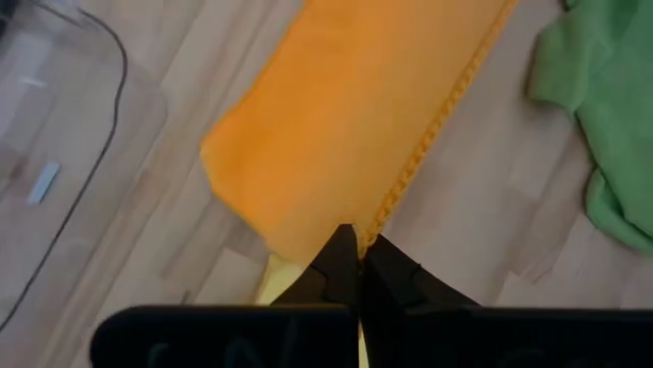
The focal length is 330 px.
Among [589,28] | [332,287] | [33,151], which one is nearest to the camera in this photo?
[332,287]

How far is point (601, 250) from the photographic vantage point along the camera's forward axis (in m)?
0.370

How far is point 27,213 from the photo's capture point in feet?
0.930

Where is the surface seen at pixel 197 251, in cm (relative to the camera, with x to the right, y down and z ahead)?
(-12.1, 6.0, 30.4)

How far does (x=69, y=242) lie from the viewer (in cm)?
28.8

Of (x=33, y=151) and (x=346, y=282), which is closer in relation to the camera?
(x=346, y=282)

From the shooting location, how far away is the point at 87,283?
291 millimetres

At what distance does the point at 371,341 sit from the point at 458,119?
30.6 centimetres

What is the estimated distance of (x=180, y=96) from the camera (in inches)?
11.82

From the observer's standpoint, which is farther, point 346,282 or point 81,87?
point 81,87

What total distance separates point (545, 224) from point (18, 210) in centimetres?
51.1

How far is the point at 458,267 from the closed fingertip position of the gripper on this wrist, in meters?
0.274

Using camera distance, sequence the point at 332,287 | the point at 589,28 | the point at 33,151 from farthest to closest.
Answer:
the point at 589,28 > the point at 33,151 > the point at 332,287

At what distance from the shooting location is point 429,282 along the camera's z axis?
2.68 inches

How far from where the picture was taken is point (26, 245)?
284mm

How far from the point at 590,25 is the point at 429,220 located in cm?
25.7

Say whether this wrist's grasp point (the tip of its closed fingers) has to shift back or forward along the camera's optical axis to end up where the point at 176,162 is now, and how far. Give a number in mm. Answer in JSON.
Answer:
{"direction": "forward", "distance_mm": 191}

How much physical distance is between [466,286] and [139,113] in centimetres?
36.3

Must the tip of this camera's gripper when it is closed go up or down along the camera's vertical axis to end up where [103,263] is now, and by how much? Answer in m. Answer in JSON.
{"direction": "down", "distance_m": 0.049}

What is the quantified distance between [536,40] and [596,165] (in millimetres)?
153

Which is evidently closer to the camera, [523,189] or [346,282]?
[346,282]

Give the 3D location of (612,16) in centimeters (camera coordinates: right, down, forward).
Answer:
(29.1, -17.4, 33.6)

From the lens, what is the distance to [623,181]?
35.4cm

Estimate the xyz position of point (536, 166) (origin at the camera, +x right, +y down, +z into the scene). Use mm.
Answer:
(225, -23, 355)

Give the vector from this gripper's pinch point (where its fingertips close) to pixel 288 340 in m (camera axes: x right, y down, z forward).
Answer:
(-0.014, -0.003, -0.075)

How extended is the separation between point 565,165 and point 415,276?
38.1 centimetres

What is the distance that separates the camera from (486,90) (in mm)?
344
